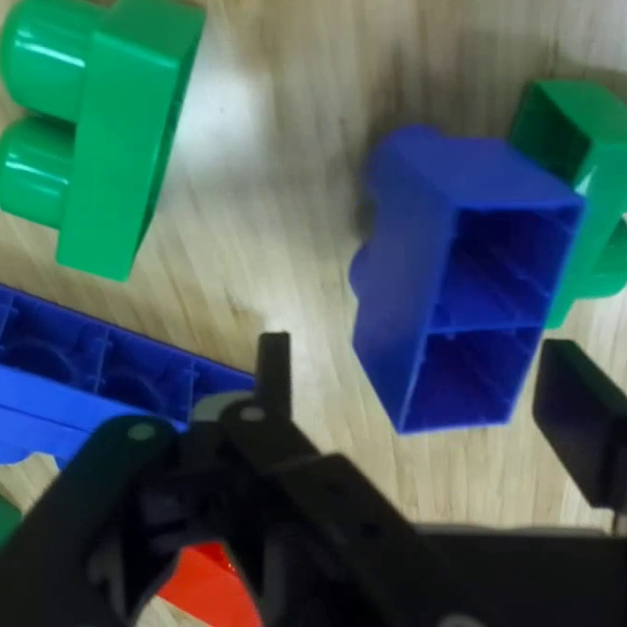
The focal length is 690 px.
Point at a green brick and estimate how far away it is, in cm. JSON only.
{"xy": [602, 184], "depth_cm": 15.8}
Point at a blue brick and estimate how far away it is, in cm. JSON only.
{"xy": [404, 265], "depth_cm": 16.2}
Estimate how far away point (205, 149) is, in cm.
19.1
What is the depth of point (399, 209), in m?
0.164
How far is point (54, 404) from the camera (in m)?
0.217
